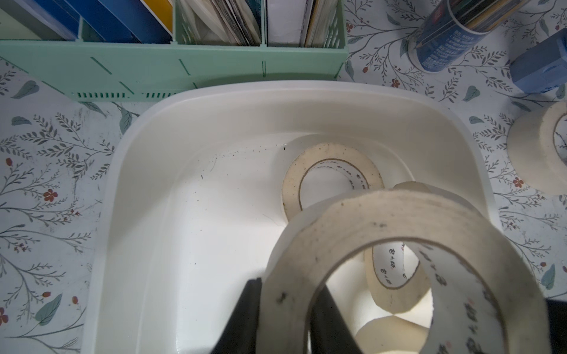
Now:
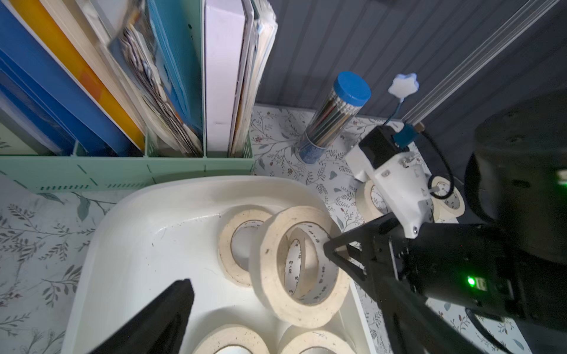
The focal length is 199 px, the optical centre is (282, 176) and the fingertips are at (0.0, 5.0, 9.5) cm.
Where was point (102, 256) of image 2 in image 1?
[129, 192]
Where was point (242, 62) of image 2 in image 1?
out of view
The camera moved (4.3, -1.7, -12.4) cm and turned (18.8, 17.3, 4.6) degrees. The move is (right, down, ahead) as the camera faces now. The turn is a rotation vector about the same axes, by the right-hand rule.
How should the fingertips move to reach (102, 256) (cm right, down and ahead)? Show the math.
Same point in image 1: (129, 192)
Lens distortion: small
With the camera's turn undone = (129, 192) rotated by (-18.8, -17.3, -4.6) degrees = (-27, 308)
Shift in x = -27 - 102 = -129 px
Pixels from centre = -27 - 282 = -309 px
Depth = (focal length * move right - pixels from centre * move ahead) / shift = (199 * 4.3 - (-309) * (-12.4)) / (-129) = (855.7 - 3831.6) / (-129) = -2975.9 / (-129) = 23.1 cm
Right of the camera ≈ -21.0 cm
Down from the camera ≈ 8.7 cm
Offset = (right, down, depth) - fingertips = (-21.0, 8.7, 23.1) - (0.0, 5.0, 9.5) = (-21.0, 3.7, 13.6) cm
Is that point where the fingertips would close? no
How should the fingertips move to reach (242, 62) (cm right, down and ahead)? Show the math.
Same point in image 1: out of view, so can't triangulate
Estimated depth ≈ 25.0 cm
Right of the camera ≈ -5.1 cm
Down from the camera ≈ -13.4 cm
Offset = (right, down, depth) - fingertips = (-5.1, -13.4, 25.0) - (0.0, 5.0, 9.5) = (-5.1, -18.4, 15.5) cm
Is that point where the fingertips would close? no
